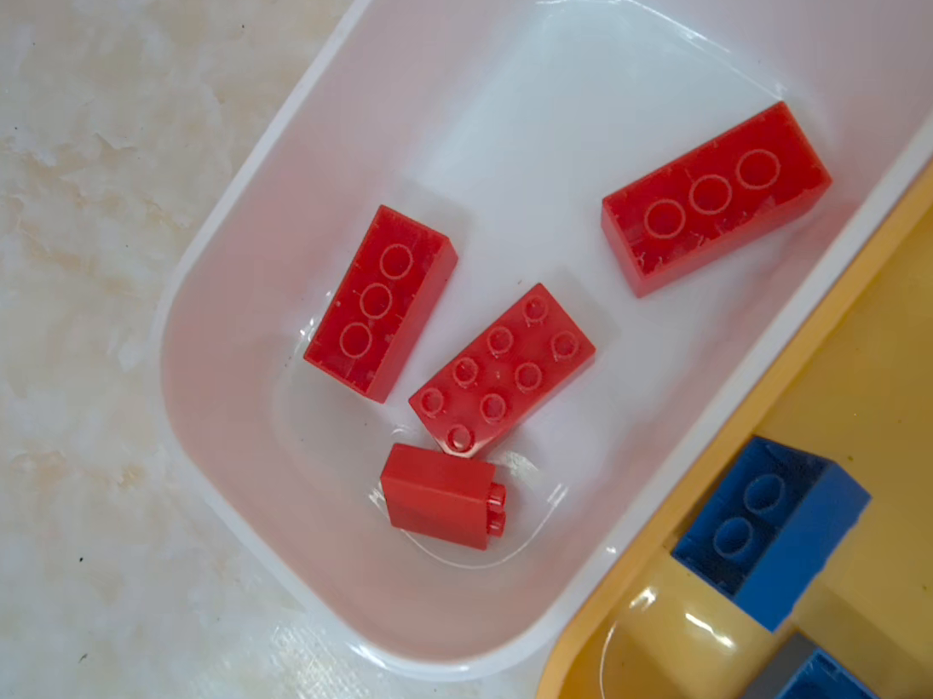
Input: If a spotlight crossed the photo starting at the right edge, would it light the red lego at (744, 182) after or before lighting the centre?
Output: before
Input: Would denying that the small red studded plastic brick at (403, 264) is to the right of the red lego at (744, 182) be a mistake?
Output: no
